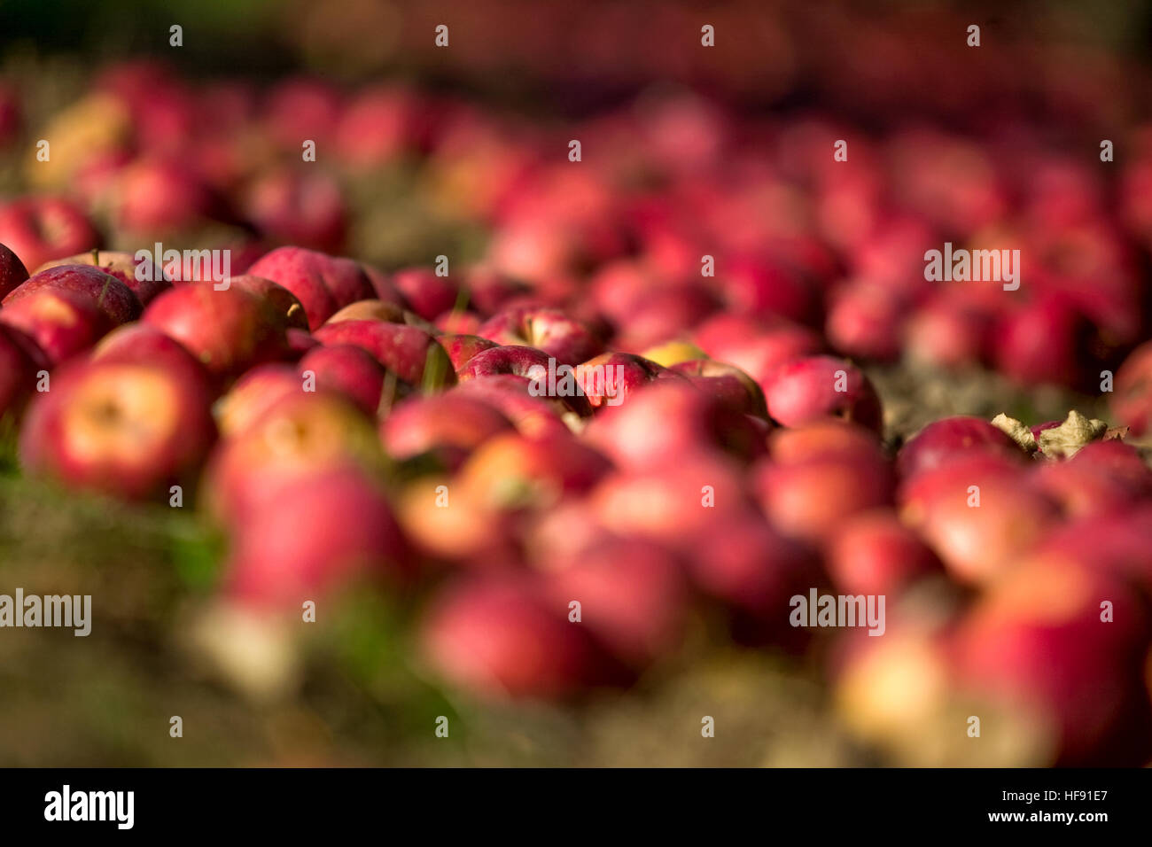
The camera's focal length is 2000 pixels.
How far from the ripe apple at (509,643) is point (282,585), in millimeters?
83 mm.
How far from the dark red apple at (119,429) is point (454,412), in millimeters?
133 mm.
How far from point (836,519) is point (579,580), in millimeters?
119 mm.
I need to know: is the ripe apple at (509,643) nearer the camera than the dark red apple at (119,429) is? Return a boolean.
True
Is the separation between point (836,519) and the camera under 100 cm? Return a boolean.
True
